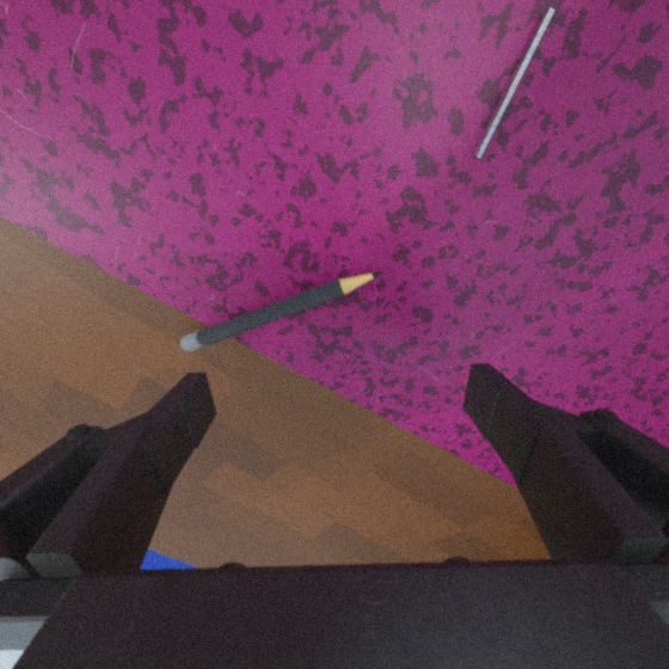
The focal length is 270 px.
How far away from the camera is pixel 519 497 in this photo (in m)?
0.198

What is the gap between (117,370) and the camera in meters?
0.147

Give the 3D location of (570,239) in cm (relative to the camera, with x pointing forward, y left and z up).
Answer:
(11.1, -9.6, 3.9)

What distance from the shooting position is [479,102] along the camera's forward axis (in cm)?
9.0

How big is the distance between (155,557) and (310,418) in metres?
2.804

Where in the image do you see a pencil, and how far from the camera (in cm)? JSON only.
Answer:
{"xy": [275, 311], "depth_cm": 11.9}

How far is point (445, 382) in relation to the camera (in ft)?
0.483

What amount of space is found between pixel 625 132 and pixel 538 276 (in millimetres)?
52

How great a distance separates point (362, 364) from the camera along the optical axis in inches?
5.59

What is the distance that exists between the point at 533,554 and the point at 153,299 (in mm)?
353

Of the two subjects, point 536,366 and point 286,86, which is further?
point 536,366

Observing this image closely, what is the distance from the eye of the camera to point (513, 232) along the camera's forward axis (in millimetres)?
110

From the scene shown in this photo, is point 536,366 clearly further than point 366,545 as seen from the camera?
No

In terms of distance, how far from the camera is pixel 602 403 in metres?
0.153

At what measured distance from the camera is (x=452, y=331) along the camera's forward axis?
0.132m

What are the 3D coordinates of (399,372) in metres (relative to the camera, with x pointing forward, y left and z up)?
(0.144, -0.035, -0.020)

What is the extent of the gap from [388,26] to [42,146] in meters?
0.125

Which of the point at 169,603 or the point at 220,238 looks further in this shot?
the point at 220,238
